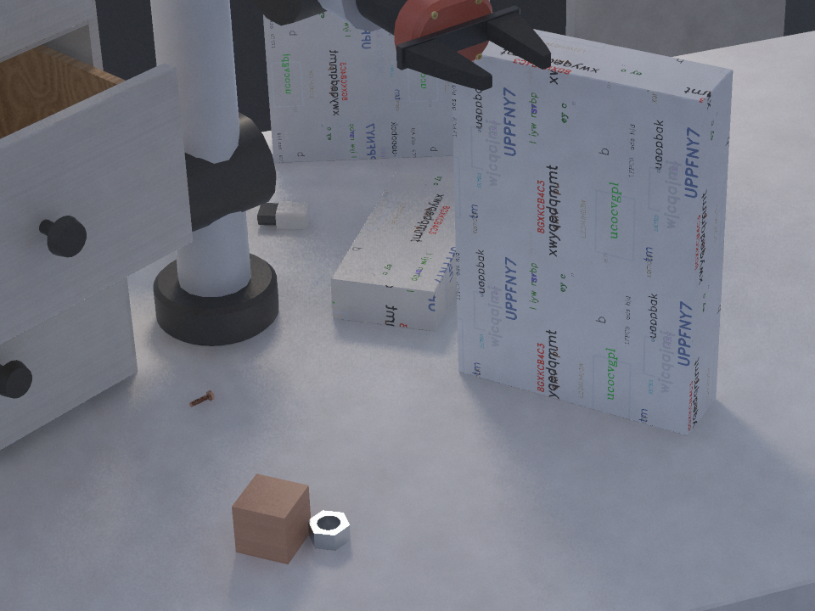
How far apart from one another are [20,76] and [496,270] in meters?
0.375

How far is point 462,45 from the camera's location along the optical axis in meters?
1.395

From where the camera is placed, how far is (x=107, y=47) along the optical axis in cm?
420.4

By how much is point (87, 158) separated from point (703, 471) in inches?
19.33

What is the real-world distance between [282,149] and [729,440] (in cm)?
56.3

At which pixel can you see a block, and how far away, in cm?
(272, 518), 150.8 cm

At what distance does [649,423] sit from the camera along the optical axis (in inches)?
64.86

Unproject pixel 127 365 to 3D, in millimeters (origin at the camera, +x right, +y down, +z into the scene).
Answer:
(-213, 46, 1702)

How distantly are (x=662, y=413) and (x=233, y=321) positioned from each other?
13.67 inches

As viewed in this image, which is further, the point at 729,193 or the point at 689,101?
the point at 729,193

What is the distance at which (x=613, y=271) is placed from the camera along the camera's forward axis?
5.235ft

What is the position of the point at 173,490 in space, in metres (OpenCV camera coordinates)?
(-0.168, 0.133, 1.599)

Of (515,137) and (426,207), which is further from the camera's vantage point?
(426,207)

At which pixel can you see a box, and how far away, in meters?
[593, 227], 1.585 meters

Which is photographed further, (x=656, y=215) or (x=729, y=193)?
(x=729, y=193)

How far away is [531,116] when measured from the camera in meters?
1.565

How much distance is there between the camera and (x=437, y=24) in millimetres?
1384

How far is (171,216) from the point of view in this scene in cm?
155.7

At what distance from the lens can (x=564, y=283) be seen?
5.324ft
